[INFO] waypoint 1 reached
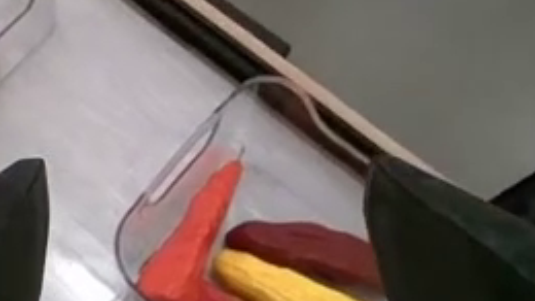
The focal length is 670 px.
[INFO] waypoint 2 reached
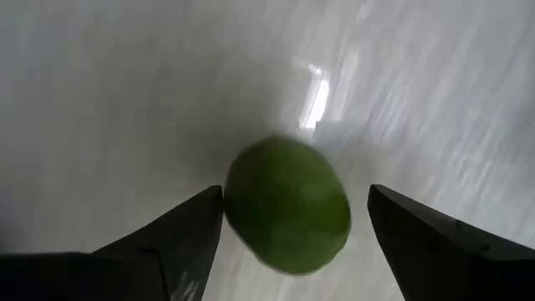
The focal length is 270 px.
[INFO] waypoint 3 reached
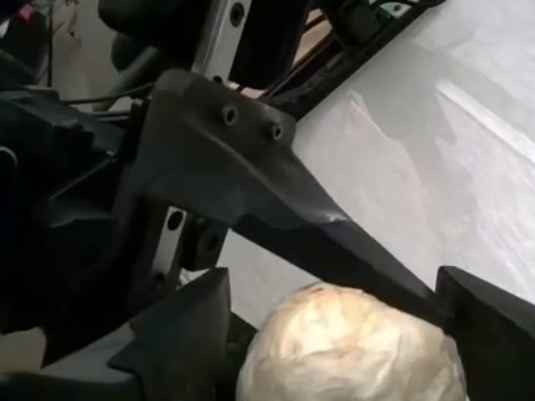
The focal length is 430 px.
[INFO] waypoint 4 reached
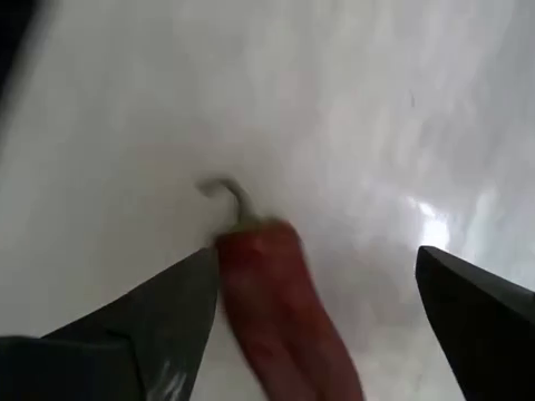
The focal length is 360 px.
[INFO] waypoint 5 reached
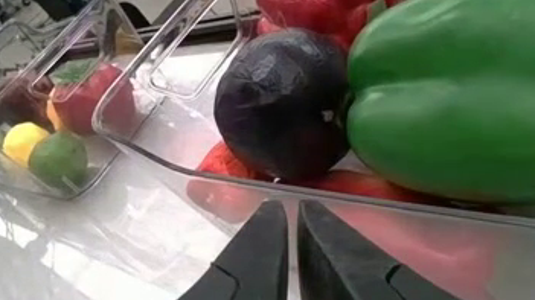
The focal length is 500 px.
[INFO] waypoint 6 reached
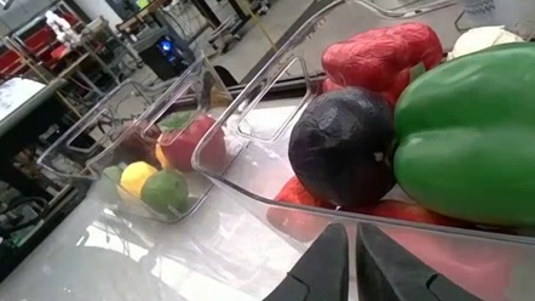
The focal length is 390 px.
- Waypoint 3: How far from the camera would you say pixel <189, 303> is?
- approx. 3.3 in
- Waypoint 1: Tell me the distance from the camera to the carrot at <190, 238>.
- approx. 17.6 in
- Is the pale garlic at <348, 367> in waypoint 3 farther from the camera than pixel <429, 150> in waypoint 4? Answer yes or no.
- no
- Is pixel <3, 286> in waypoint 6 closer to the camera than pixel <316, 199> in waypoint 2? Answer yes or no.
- no
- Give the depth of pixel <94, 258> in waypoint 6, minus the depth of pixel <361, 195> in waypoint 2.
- 13.0 in
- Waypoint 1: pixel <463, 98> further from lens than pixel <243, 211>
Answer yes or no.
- yes
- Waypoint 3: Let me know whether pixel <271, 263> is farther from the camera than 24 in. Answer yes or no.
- no
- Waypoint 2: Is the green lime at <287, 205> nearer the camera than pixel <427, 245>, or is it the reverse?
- pixel <427, 245>
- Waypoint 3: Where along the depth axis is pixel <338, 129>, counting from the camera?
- approx. 19.9 in
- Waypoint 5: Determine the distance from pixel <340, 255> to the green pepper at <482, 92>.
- approx. 3.8 in
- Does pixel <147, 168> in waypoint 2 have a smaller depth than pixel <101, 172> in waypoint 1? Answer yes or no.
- yes
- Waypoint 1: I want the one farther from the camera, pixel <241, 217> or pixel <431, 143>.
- pixel <431, 143>
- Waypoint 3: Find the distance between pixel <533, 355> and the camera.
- approx. 2.6 in
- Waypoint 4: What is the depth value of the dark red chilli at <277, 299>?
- approx. 5.0 in
